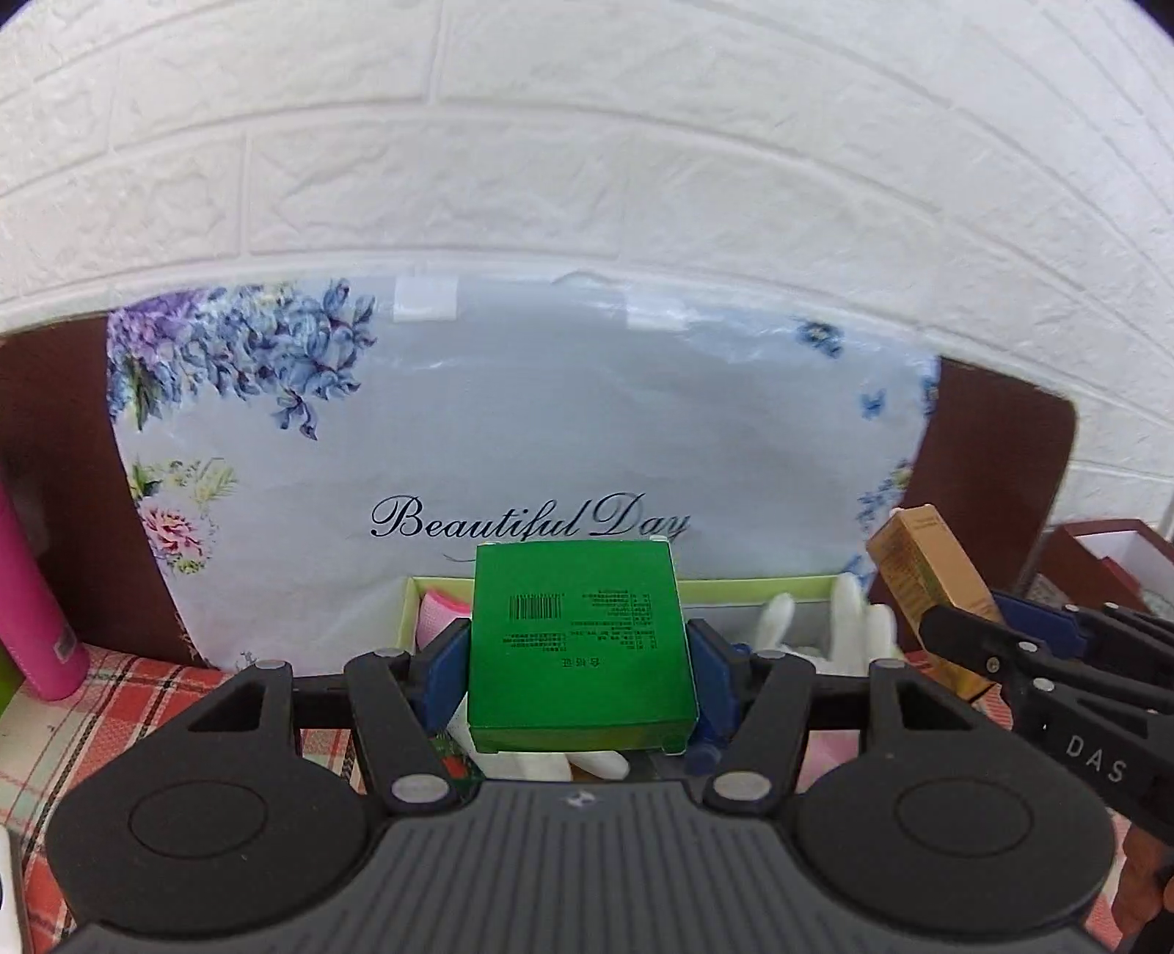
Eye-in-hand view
[request] Direction check: does moving the pale green tray at (x=441, y=588) to the plaid cloth at (x=147, y=698) mean going left or right in the image?
[reply] left
[request] In camera terms, the target is the plaid cloth at (x=147, y=698): what left/right, up/down and forward/back move should the green box at (x=580, y=646) make to get there?
[reply] left: 12.1 inches, down: 4.2 inches, forward: 5.6 inches
[request] The green box at (x=580, y=646) is staying where it is; to get the pale green tray at (x=441, y=588) there, must it go farther from the camera or closer to it?
[reply] closer
[request] Would the gripper, opening to 3 inches, be wide enough for the green box at (x=580, y=646)?
[reply] yep
